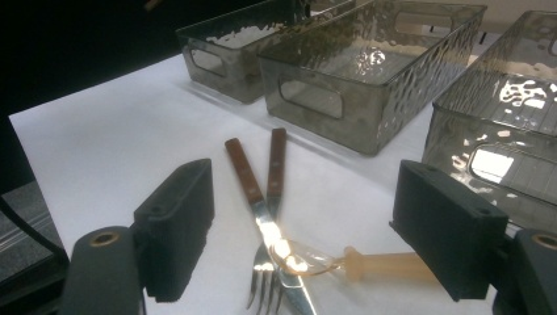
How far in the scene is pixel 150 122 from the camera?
0.381m

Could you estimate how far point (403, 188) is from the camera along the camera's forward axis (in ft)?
0.311

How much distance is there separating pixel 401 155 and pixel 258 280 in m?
0.179

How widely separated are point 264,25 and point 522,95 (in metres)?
0.412

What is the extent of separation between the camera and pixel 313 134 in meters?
0.319

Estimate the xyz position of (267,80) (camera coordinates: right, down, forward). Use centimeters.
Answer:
(-1.2, -8.8, 32.6)

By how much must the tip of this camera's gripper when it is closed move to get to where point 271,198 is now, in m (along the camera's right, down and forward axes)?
(-0.015, 0.029, 0.132)

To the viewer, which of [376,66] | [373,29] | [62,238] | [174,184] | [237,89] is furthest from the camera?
[373,29]

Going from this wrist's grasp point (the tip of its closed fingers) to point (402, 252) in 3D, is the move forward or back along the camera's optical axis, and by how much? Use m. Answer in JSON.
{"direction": "forward", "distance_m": 0.087}

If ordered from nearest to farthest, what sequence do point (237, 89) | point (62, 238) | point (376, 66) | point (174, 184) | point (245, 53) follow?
point (174, 184), point (62, 238), point (245, 53), point (237, 89), point (376, 66)

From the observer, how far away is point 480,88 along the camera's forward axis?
290 mm

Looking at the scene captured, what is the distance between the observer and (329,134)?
300 millimetres

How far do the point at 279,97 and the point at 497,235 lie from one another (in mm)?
279

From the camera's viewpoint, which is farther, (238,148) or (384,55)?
(384,55)

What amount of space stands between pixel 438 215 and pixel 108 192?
29.7 cm

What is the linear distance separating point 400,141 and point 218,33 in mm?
347

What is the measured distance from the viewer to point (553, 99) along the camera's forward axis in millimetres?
317

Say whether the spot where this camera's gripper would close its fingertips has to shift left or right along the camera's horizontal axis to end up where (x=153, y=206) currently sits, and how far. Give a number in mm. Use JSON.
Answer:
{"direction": "left", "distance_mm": 39}

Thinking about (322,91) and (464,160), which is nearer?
(464,160)

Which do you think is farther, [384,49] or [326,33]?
[384,49]

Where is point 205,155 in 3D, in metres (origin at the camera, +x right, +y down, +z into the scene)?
(-0.079, -0.002, 0.312)

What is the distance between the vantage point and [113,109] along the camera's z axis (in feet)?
1.386

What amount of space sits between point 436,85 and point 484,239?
1.027ft

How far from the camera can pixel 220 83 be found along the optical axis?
404 mm

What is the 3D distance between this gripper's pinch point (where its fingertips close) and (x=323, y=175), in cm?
15.9

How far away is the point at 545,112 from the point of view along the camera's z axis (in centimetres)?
30.1

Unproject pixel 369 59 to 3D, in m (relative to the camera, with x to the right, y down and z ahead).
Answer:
(0.145, -0.155, 0.451)
